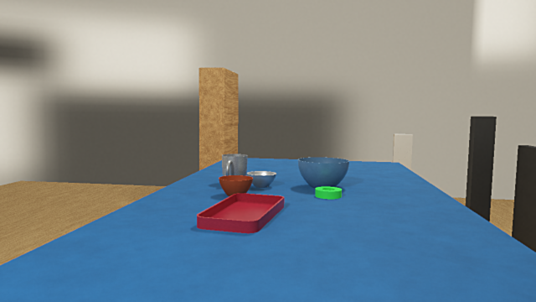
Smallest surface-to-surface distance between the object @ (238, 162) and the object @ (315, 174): 5.9 inches
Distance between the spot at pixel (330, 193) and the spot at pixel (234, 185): 9.3 inches
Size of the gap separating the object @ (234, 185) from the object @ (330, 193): 6.4 inches
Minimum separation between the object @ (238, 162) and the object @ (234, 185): 2.5 inches
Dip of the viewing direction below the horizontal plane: 5°
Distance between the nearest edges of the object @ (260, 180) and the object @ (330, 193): 5.5 inches
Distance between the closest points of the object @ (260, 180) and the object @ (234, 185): 2.2 inches
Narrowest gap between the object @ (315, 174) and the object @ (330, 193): 1.6 inches
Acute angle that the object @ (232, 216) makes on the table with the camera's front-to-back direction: 15°
